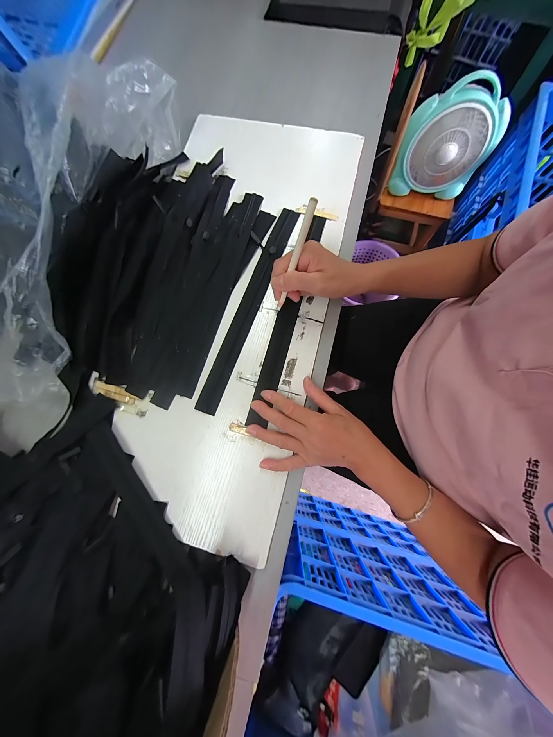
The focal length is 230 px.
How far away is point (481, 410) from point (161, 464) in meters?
0.383

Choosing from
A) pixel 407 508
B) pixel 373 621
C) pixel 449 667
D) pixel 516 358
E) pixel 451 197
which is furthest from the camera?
pixel 451 197

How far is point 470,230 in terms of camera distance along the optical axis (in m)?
0.728

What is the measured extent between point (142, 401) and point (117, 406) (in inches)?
1.44

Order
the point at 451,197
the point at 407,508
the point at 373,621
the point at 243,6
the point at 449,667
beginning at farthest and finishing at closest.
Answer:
1. the point at 451,197
2. the point at 243,6
3. the point at 449,667
4. the point at 373,621
5. the point at 407,508

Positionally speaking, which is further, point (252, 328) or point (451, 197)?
point (451, 197)

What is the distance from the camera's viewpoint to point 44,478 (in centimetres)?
29.1

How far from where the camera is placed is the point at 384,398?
48.9 centimetres

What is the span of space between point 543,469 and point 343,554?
56.1 cm

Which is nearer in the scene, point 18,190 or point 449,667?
point 18,190

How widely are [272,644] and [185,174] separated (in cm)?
102.0

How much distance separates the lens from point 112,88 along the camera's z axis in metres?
0.325

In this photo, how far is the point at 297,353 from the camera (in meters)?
0.346

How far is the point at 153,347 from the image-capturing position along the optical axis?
34.8 centimetres

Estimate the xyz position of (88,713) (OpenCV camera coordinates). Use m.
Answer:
(-0.163, 0.300, 0.204)

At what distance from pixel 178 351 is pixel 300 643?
740mm

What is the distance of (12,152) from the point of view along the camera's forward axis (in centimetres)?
30.7

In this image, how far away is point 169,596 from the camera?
0.278 meters

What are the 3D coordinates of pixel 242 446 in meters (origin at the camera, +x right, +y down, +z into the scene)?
(-0.047, 0.107, 0.322)

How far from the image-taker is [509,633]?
21.4cm

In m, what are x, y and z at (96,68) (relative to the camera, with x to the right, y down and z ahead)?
(-0.252, -0.419, 0.327)

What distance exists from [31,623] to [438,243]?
1377 mm

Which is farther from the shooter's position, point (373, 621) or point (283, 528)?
point (373, 621)
